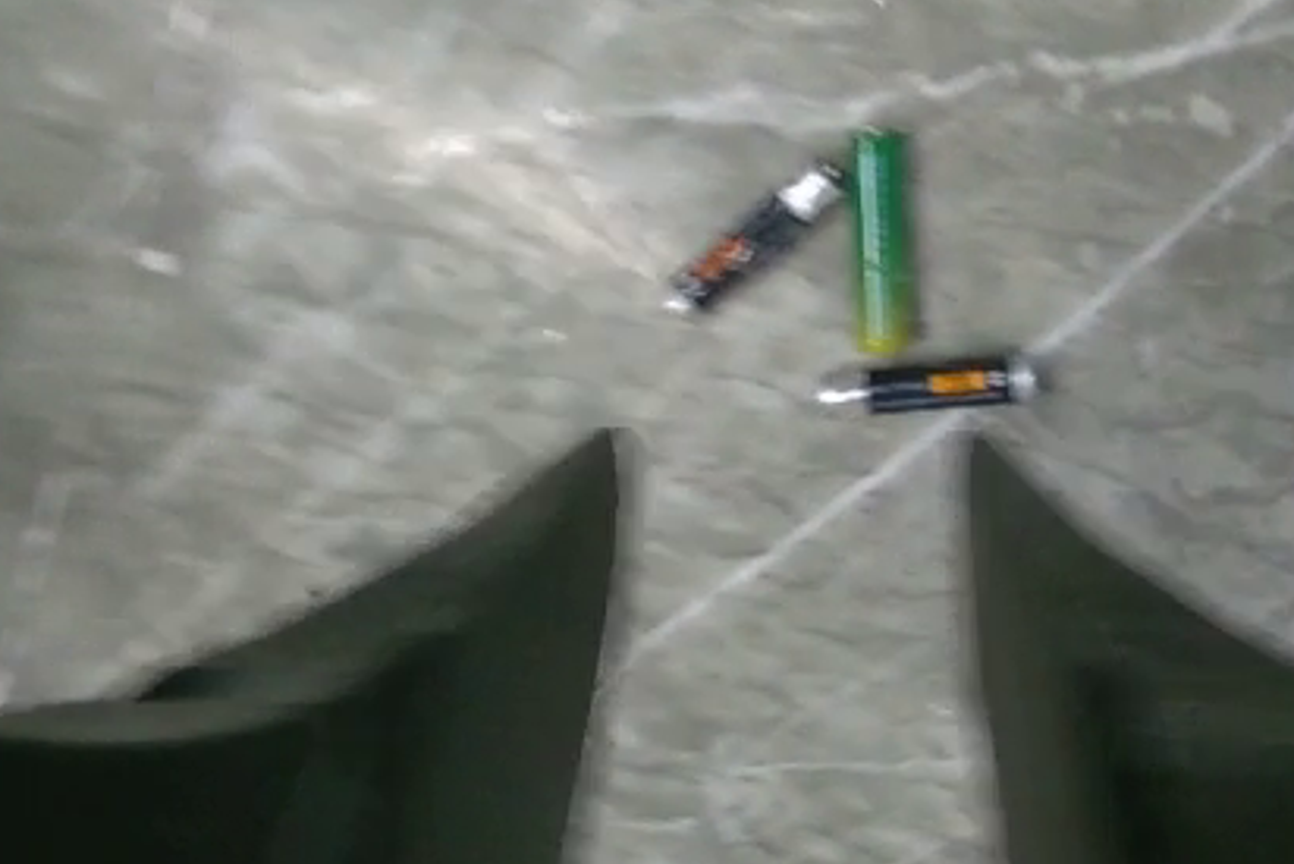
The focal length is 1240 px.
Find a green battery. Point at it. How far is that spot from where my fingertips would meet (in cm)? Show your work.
Where the fingertips would meet: pixel (786, 461), depth: about 14.9 cm
Green battery: pixel (880, 171), depth: about 23.5 cm
Ahead = object depth - fingertip depth = 23.5 - 14.9 = 8.6 cm
Right of the fingertips: about 1.5 cm
Down from the fingertips: about -4.4 cm
Straight-line distance = sqrt(ahead^2 + right^2 + down^2) = sqrt(8.6^2 + 1.5^2 + (-4.4)^2) = 9.8 cm
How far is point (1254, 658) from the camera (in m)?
0.08
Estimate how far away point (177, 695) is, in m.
0.07
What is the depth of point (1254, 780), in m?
0.04
